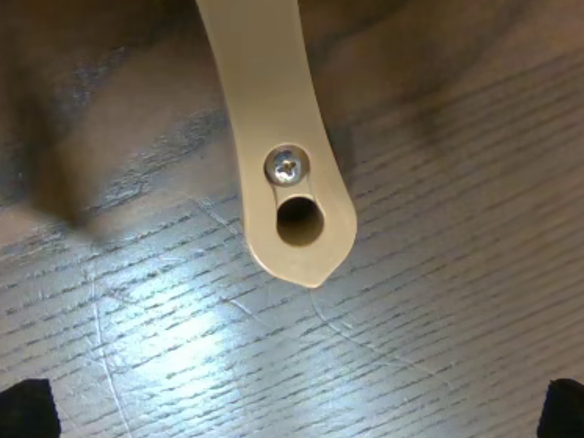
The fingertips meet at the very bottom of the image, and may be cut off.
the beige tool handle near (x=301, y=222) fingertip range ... 4.3 centimetres
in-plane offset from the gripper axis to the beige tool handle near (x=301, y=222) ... 0.1 centimetres right / 2.6 centimetres up
